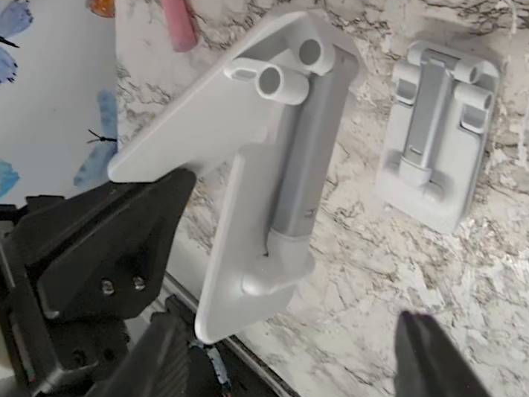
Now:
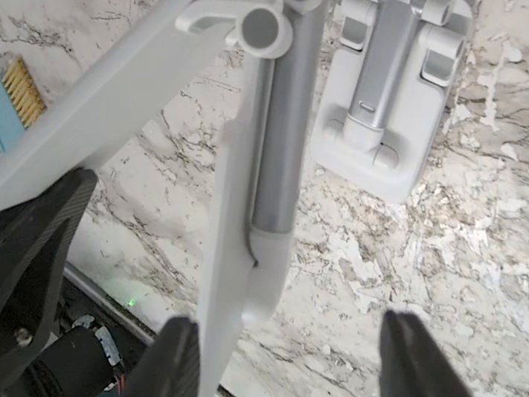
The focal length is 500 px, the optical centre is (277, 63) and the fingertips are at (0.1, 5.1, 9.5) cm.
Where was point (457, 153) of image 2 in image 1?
[498, 191]
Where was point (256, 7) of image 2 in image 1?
[269, 66]
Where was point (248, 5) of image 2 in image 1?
[265, 64]
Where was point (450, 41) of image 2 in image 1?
[479, 95]
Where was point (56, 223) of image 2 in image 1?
[165, 205]
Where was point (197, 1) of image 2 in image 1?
[237, 58]
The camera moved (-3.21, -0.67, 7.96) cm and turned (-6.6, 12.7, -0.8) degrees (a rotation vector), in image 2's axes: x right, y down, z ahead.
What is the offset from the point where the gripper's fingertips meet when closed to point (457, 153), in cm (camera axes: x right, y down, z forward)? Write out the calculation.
In image 1: (498, 191)
Lens distortion: small
Without the rotation = (498, 191) rotated by (6.6, -12.7, 0.8) degrees = (371, 127)
Parallax in x = 371 − 457 = -86 px
Pixels from centre = 371 − 277 = 94 px
Depth = (focal length × move right − pixels from centre × move ahead) ÷ parallax = (500 × (-3.21) − 94 × 7.96) ÷ (-86) = (-1605 − 748.24) ÷ (-86) = -2353.24 ÷ (-86) = 27.4 cm
Right of the camera ≈ 9.8 cm
Down from the camera ≈ 4.6 cm
From the fingertips = (right, down, depth) − fingertips = (9.8, 4.6, 27.4) − (0.1, 5.1, 9.5) = (9.7, -0.5, 17.9) cm
Between the fingers? no
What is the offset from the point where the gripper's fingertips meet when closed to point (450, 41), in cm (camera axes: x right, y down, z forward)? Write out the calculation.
In image 1: (479, 95)
Lens distortion: small
Without the rotation = (479, 95) rotated by (6.6, -12.7, 0.8) degrees = (359, 39)
Parallax in x = 359 − 450 = -91 px
Pixels from centre = 359 − 277 = 82 px
Depth = (focal length × move right − pixels from centre × move ahead) ÷ parallax = (500 × (-3.21) − 82 × 7.96) ÷ (-91) = (-1605 − 652.72) ÷ (-91) = -2257.72 ÷ (-91) = 24.8 cm
Right of the camera = (x − centre x) × depth ÷ focal length = (450 − 277) × 24.8 ÷ 500 = 8.6 cm
Down from the camera = (y − centre y) × depth ÷ focal length = (41 − 63) × 24.8 ÷ 500 = -1.1 cm
From the fingertips = (right, down, depth) − fingertips = (8.6, -1.1, 24.8) − (0.1, 5.1, 9.5) = (8.5, -6.2, 15.3) cm
Between the fingers? no
